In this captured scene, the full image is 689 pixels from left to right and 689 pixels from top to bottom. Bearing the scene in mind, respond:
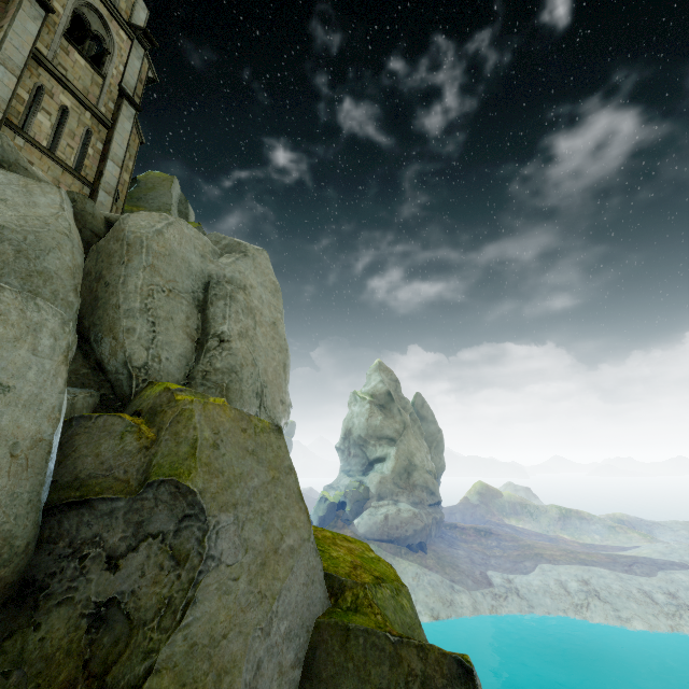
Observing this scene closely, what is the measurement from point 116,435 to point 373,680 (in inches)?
282

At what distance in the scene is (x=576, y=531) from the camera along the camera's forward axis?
2339 inches

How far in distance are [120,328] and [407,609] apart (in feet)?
36.6

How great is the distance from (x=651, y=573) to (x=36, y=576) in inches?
2205

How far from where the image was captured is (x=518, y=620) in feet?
113

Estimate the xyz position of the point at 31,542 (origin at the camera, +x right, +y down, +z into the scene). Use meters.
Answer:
(-5.25, 3.32, 5.78)

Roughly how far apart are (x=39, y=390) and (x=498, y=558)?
5316cm

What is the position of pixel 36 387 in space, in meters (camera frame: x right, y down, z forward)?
(-5.33, 0.74, 5.96)

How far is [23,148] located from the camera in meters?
12.5

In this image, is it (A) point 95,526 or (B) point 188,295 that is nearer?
(A) point 95,526

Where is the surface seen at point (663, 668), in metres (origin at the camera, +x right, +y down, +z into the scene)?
(26.19, 26.54, 28.27)

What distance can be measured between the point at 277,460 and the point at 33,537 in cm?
466

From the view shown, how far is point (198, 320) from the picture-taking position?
1234cm

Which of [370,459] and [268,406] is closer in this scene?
[268,406]

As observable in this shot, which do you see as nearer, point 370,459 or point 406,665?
point 406,665

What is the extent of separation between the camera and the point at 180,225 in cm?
1238

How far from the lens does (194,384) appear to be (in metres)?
11.3

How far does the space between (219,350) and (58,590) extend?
296 inches

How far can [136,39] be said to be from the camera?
18125 millimetres

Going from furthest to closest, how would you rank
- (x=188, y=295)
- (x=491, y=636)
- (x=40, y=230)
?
(x=491, y=636)
(x=188, y=295)
(x=40, y=230)

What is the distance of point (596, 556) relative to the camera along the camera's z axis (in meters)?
44.1

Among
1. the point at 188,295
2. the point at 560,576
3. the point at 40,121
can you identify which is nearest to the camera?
the point at 188,295

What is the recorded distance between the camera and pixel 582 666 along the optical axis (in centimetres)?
2914
